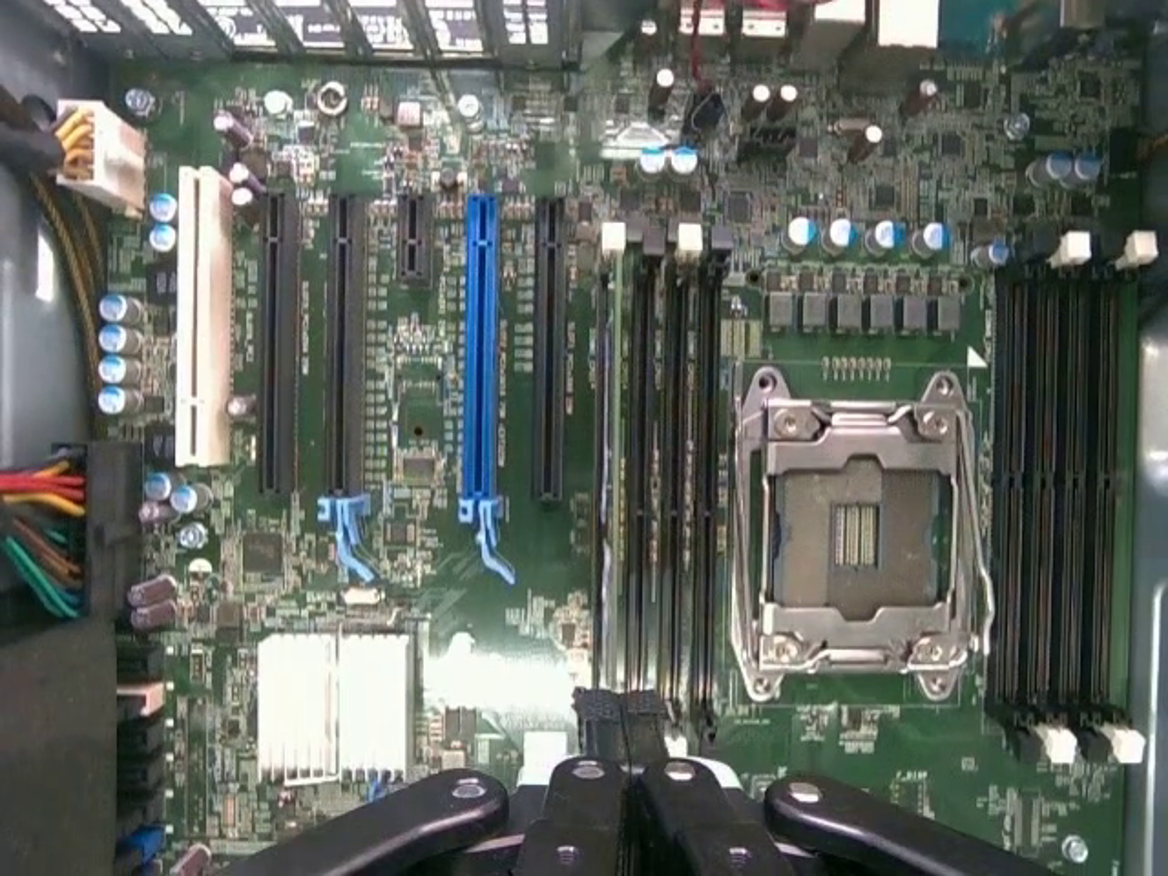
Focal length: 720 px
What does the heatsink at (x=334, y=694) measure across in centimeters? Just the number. 4.6
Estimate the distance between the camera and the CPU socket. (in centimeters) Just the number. 22.4
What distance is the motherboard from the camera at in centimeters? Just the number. 22.3
